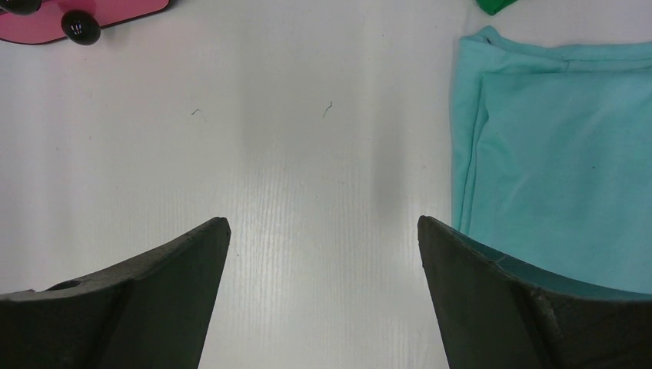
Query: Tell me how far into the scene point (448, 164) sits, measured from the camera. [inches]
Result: 12.0 inches
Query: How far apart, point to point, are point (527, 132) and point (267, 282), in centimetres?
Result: 27.2 centimetres
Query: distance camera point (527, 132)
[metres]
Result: 0.275 metres
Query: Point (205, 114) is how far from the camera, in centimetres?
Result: 33.5 centimetres
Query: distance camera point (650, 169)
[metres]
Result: 0.266 metres
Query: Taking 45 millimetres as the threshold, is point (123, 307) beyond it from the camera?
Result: Yes
